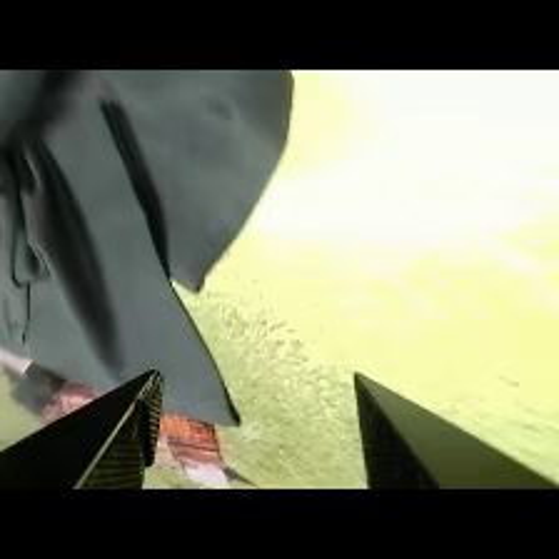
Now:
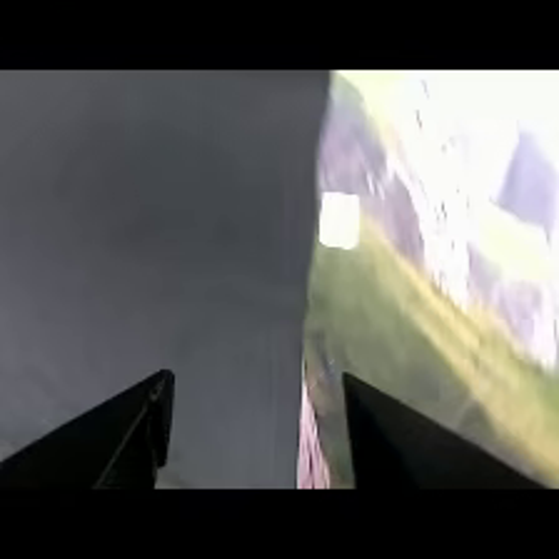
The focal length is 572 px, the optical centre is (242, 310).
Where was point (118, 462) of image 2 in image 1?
on the gripper
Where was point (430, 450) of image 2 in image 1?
on the gripper
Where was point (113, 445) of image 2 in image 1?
on the gripper
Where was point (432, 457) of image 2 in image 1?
on the gripper
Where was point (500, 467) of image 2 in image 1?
on the gripper
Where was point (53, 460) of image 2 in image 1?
on the gripper
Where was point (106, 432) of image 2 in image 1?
on the gripper
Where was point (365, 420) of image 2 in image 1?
on the gripper
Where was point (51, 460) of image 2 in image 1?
on the gripper
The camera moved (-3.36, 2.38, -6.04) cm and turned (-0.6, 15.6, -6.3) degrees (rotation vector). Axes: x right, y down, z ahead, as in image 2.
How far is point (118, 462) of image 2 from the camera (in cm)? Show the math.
Match in image 1: it moves with the camera, so can't triangulate
Depth ≈ 12.2 cm
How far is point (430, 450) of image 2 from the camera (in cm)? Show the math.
Match in image 1: it moves with the camera, so can't triangulate
Depth ≈ 11.4 cm
